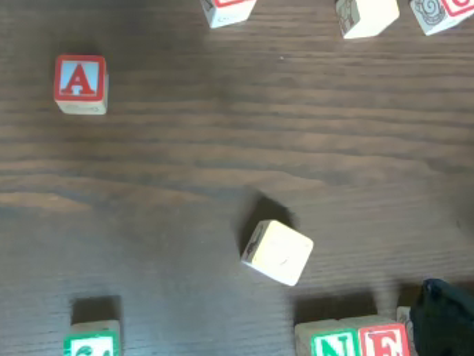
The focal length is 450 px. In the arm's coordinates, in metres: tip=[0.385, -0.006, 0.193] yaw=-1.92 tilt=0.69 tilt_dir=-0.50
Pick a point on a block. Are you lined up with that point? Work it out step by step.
Block: pixel (277, 251)
Where the gripper would land if it went straight down: (151, 267)
Error right in the picture: about 0.074 m
Error up in the picture: about 0.011 m
Picture right, in the arm's axes = (cos(yaw), sin(yaw)) = (cos(-1.92), sin(-1.92)) = (-0.342, -0.940)
Picture up, in the arm's axes = (-sin(yaw), cos(yaw)) = (0.940, -0.342)
Move = error right * picture right + error up * picture up = 0.074 * (-0.342, -0.940) + 0.011 * (0.940, -0.342) = (-0.015, -0.073) m
New position = tip + move = (0.385, -0.006) + (-0.015, -0.073) = (0.370, -0.079) m
Distance to move = sqrt((-0.015)^2 + (-0.073)^2) = 0.075 m
Lined up (within 0.02 m)? 0.075 >= 0.02, so no
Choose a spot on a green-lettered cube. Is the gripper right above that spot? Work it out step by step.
Green-lettered cube: pixel (94, 337)
Where the gripper would land if it went straight down: (151, 267)
Error right in the picture: about -0.032 m
Error up in the picture: about -0.037 m
Picture right, in the arm's axes = (cos(yaw), sin(yaw)) = (cos(-1.92), sin(-1.92)) = (-0.342, -0.940)
Picture up, in the arm's axes = (-sin(yaw), cos(yaw)) = (0.940, -0.342)
Move = error right * picture right + error up * picture up = -0.032 * (-0.342, -0.940) + (-0.037) * (0.940, -0.342) = (-0.024, 0.043) m
New position = tip + move = (0.385, -0.006) + (-0.024, 0.043) = (0.361, 0.037) m
Distance to move = sqrt((-0.024)^2 + 0.043^2) = 0.049 m
Lined up (within 0.02 m)? 0.049 >= 0.02, so no
